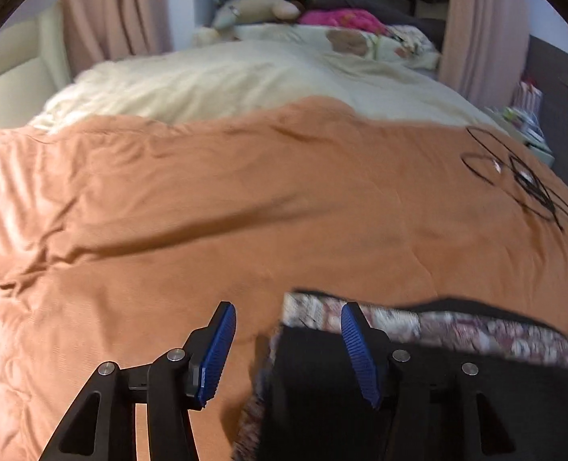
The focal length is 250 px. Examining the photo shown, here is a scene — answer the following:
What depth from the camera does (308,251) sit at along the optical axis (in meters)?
0.190

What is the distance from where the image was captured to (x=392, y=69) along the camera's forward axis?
677mm

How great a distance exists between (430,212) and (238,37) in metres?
0.990

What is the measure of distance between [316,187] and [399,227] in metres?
0.087

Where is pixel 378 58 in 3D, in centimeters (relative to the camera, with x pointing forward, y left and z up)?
(86.3, -42.3, 78.4)

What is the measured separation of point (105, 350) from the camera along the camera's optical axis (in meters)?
0.130

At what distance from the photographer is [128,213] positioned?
0.232 m

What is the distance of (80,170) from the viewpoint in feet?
0.918

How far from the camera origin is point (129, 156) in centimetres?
29.3

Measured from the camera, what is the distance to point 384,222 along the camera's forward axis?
20.8 centimetres

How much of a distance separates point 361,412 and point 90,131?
1.659 ft

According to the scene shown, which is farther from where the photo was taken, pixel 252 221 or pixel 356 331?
pixel 252 221

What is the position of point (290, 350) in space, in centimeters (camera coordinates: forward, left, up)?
(13.1, -0.4, -6.9)

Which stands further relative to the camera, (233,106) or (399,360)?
(233,106)

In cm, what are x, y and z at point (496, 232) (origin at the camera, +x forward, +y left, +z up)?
(20.0, -23.6, 0.1)

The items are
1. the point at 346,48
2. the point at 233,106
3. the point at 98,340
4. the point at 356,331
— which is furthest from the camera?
the point at 346,48

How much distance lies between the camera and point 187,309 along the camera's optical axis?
158mm

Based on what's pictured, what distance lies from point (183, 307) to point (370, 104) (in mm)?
490

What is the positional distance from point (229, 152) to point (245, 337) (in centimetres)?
21.4

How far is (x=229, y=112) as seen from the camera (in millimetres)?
351

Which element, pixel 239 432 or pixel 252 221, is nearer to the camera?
pixel 239 432

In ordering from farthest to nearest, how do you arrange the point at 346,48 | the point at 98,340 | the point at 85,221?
the point at 346,48, the point at 85,221, the point at 98,340

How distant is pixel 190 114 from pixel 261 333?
0.349 m
